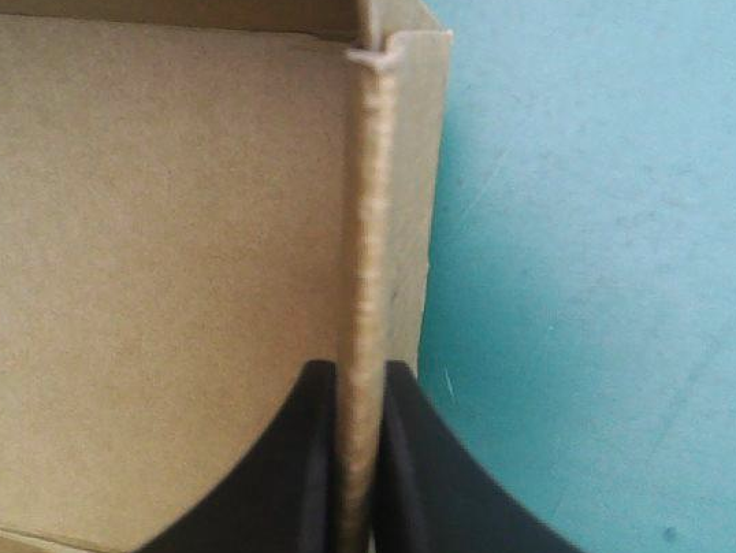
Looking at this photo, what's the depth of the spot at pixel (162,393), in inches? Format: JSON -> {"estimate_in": 8.1}
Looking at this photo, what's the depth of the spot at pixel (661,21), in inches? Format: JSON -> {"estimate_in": 7.6}
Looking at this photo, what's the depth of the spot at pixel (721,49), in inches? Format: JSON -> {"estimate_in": 7.5}
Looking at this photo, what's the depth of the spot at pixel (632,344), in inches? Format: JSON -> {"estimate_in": 7.9}
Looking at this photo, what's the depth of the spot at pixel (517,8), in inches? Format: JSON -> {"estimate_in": 7.8}
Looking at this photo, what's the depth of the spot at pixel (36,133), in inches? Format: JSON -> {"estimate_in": 7.4}
